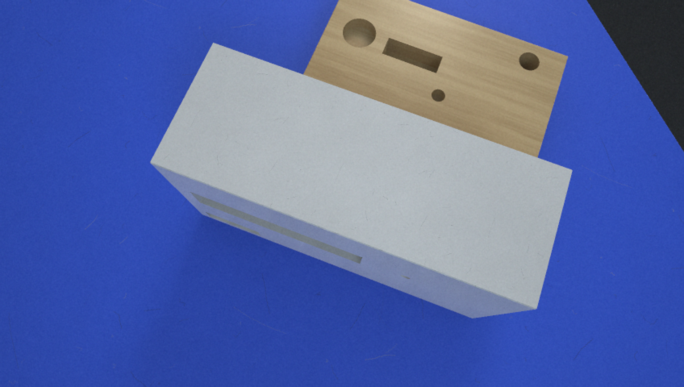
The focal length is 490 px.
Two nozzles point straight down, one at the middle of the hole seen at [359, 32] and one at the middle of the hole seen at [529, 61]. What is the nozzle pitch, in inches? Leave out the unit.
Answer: 4.7
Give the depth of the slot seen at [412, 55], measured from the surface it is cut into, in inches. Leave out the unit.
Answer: 0.6
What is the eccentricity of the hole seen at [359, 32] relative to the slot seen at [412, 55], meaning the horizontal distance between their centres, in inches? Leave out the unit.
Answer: 1.6
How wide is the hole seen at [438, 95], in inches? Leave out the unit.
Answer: 0.4
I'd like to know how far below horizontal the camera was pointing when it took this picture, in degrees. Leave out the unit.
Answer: 73
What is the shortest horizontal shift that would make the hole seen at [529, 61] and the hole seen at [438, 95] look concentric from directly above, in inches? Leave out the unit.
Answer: 2.7
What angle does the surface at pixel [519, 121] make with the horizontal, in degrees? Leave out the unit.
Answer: 0
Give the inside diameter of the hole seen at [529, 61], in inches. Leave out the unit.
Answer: 0.6
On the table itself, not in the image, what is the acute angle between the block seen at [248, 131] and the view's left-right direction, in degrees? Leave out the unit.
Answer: 21
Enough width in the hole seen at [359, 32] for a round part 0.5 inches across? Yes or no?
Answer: yes
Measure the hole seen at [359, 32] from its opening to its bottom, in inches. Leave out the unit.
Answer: 0.4
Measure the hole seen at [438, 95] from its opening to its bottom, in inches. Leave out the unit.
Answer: 0.3
